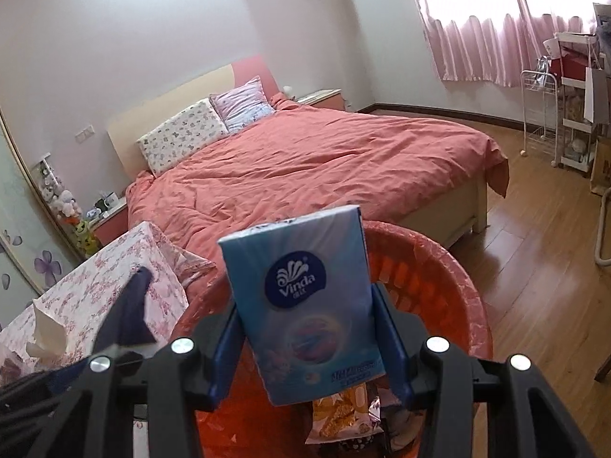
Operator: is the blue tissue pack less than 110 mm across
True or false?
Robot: true
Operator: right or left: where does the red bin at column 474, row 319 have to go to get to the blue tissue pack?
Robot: left
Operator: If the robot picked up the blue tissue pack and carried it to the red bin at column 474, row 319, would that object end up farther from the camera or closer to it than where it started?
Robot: farther
